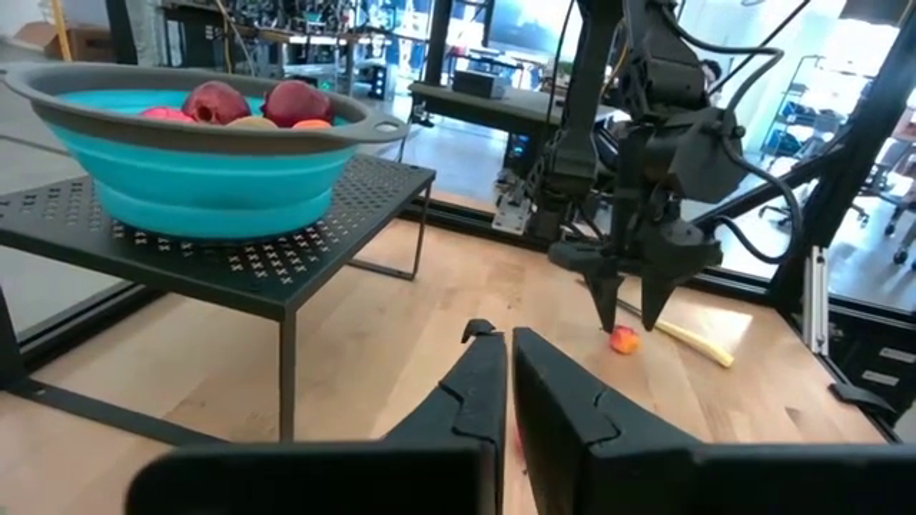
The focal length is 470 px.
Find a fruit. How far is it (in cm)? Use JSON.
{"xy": [296, 102], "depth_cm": 33.6}
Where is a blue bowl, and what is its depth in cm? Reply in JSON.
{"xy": [195, 180], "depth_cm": 23.7}
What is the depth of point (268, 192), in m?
0.259
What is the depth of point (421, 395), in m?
0.391
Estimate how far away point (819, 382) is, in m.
0.517
